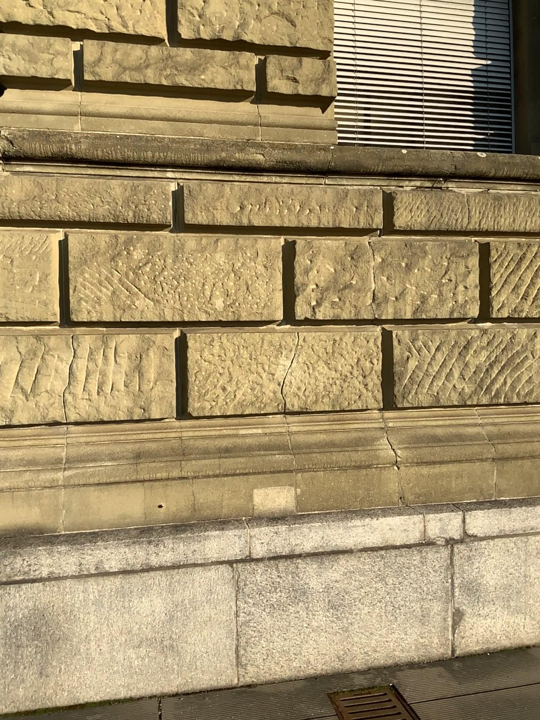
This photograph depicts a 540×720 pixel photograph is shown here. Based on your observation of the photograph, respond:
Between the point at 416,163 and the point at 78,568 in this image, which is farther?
the point at 416,163

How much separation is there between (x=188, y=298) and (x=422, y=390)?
4.70ft

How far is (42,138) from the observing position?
310cm

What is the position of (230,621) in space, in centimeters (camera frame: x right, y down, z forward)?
(-19, 134, 297)

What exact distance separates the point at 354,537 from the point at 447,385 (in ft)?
3.42

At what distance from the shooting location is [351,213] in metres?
3.32

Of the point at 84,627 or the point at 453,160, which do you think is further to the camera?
the point at 453,160

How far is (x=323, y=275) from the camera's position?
3287 mm

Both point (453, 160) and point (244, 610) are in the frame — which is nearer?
point (244, 610)

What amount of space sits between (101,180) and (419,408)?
7.01 feet

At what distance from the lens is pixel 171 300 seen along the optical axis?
3.12 meters

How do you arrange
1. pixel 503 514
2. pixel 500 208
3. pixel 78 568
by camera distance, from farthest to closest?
pixel 500 208 → pixel 503 514 → pixel 78 568

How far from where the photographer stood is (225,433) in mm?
3223

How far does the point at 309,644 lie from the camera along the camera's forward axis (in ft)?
10.0

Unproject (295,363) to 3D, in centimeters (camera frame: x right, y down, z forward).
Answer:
(15, 6, 328)

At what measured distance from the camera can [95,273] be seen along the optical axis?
9.97 feet

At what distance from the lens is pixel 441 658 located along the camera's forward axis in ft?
10.4

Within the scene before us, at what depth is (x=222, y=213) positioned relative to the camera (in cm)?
317

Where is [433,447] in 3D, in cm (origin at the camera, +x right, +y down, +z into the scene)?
(93, 54, 338)

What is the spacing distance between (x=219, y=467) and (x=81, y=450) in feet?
2.32

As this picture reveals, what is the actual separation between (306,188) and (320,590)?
2127mm

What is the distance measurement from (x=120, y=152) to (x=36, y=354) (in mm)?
1142

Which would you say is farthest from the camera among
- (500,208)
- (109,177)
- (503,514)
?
(500,208)
